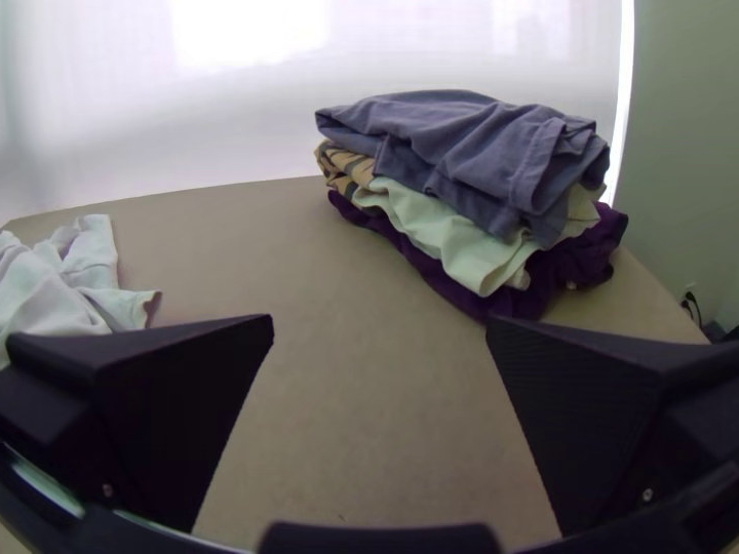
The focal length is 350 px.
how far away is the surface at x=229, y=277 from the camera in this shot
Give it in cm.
31.3 cm, roughly.

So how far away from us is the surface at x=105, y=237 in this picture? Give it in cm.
The camera is 37.9 cm from the surface at x=105, y=237.

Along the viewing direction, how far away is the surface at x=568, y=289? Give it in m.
Approximately 0.258 m.

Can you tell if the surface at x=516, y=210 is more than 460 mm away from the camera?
No

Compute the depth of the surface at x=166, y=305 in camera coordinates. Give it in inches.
11.1 in.

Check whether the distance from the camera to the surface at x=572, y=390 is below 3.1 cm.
No

